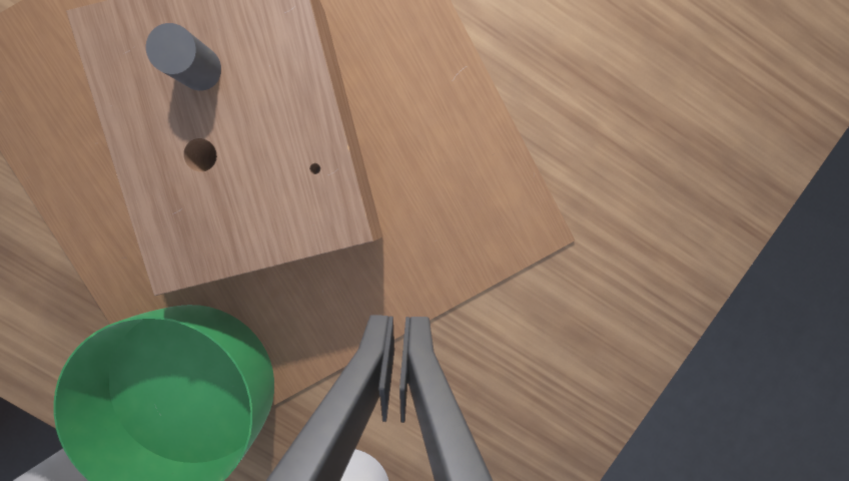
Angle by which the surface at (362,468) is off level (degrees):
88
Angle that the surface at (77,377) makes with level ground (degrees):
89
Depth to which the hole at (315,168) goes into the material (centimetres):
1.2
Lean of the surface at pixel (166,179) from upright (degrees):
90
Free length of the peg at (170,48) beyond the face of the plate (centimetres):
2.1
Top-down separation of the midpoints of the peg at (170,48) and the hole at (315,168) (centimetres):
8.3
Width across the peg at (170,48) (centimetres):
2.4
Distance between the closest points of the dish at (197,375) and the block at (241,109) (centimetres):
1.8
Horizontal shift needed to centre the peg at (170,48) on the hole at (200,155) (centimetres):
4.7
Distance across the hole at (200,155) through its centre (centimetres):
1.9
